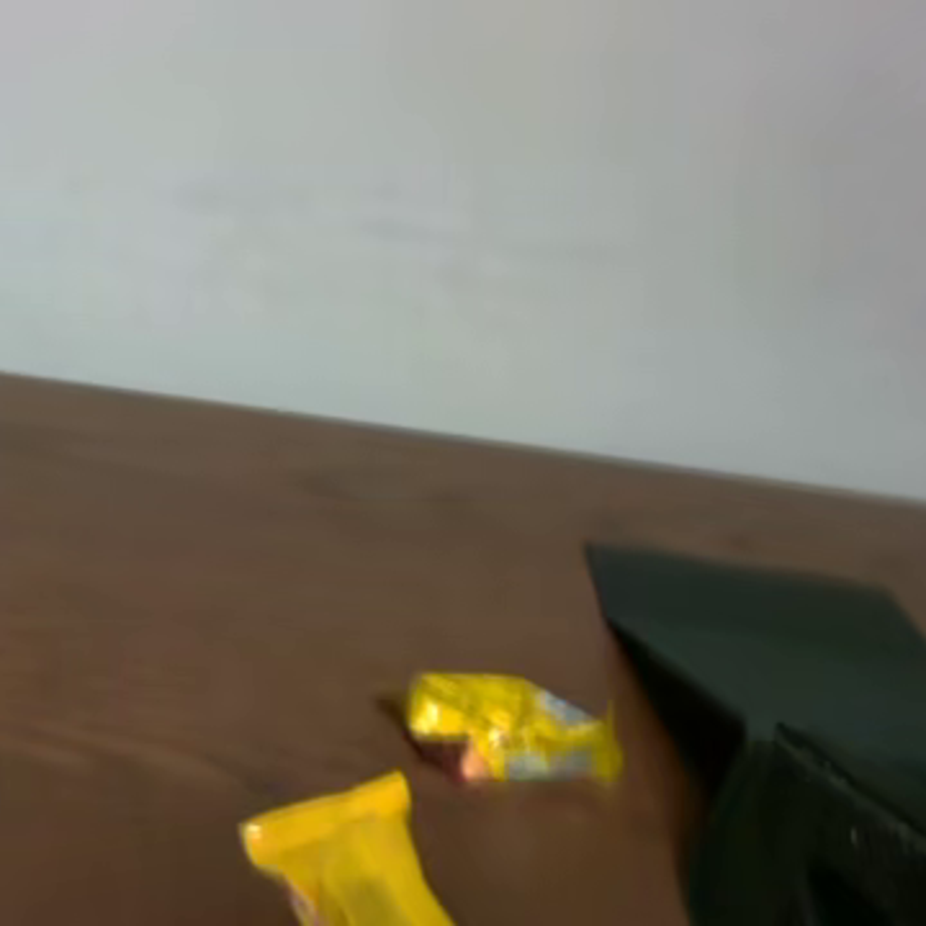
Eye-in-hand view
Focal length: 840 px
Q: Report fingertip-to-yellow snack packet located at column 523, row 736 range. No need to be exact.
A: 28 cm.
